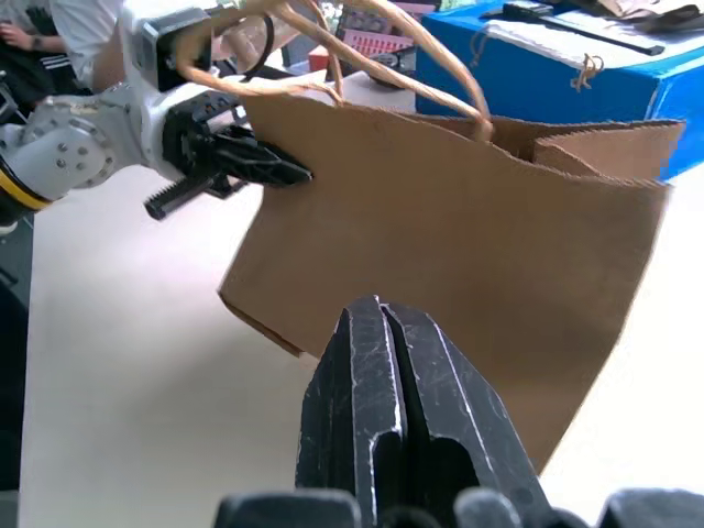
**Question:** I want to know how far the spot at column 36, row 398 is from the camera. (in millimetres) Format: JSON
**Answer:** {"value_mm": 295}

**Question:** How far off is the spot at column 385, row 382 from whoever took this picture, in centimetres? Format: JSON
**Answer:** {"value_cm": 6.4}

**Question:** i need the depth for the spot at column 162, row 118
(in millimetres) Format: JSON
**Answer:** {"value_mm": 269}

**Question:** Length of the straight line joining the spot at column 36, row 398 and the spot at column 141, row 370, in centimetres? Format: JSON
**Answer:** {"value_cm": 7.1}

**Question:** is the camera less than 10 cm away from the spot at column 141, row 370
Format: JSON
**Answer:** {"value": false}

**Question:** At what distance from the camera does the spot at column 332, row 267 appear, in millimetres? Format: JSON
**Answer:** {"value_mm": 224}

